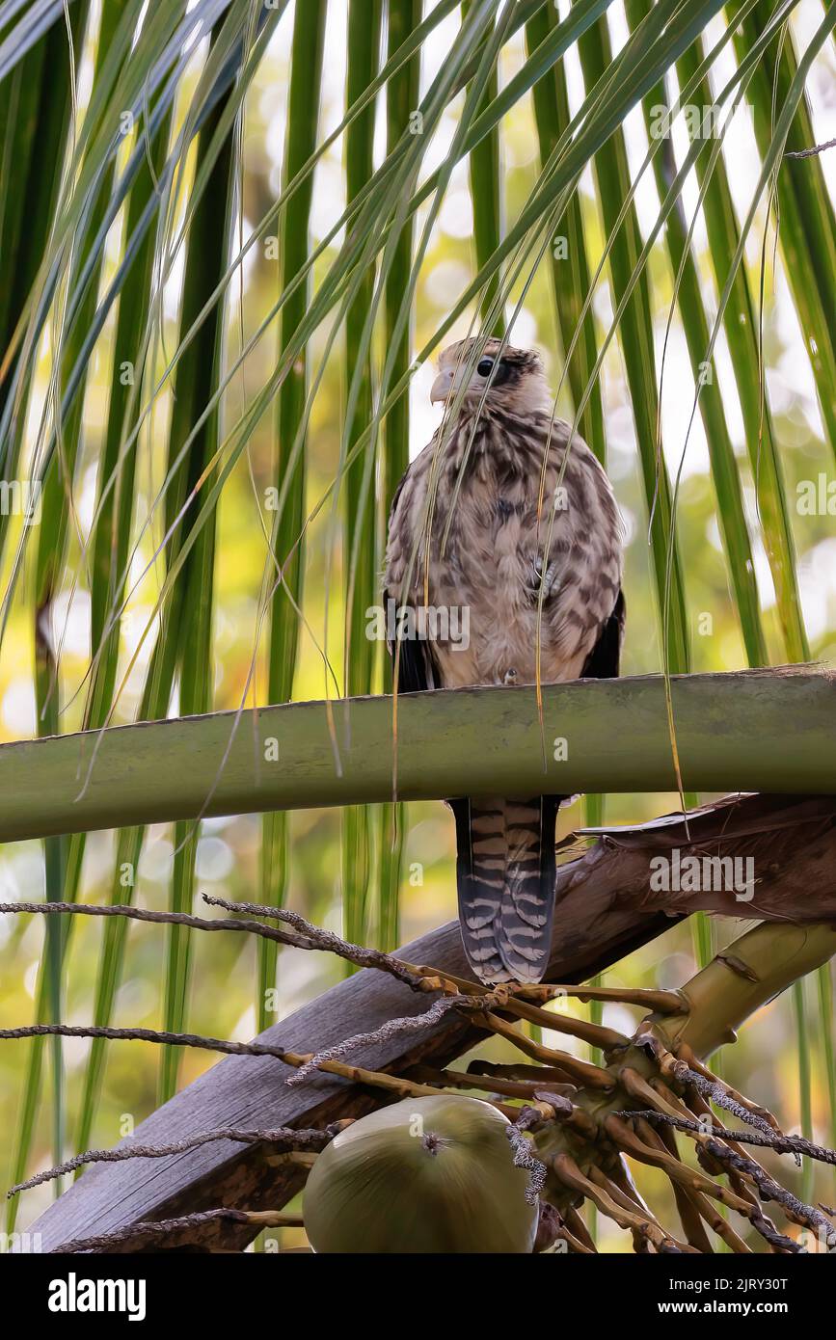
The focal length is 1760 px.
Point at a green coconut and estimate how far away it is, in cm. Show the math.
Pixel: (419, 1182)
Edge pixels: (305, 1192), (526, 1177)
Apparent size = √((526 − 305)² + (1192 − 1177)²) = 222 px
Physical size ≈ 15.0 cm
Depth = focal length × physical size ÷ apparent size = 1760 × 15.0 ÷ 222 = 118.9 cm
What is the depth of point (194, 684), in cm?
142.7
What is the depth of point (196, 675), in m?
1.42
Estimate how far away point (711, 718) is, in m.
1.22
